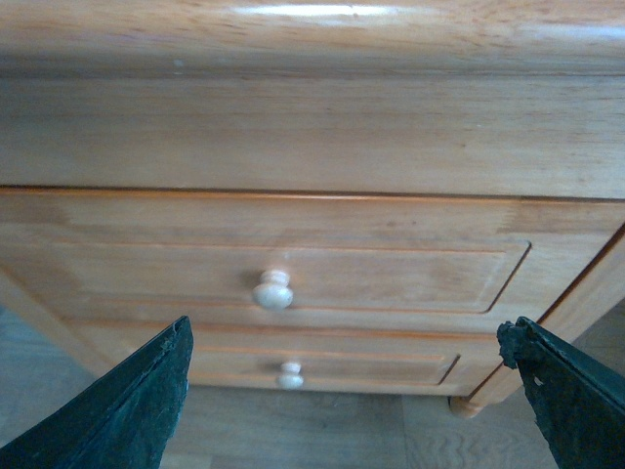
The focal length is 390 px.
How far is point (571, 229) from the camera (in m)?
0.20
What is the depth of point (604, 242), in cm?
20.5
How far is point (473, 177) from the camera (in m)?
0.17
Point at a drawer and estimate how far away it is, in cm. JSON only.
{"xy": [417, 363], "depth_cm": 34.3}
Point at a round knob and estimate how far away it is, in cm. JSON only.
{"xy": [271, 295], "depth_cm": 23.1}
